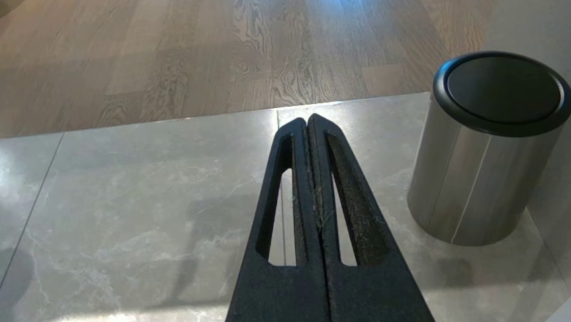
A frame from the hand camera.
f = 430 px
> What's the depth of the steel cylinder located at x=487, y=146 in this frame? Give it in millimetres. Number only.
646
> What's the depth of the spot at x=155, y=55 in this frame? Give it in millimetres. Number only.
1327
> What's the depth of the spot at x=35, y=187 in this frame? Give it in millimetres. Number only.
1019
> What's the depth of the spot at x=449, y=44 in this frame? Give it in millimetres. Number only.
1236
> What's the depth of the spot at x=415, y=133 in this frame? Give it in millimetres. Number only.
1021
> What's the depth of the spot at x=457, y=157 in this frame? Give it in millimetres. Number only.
696
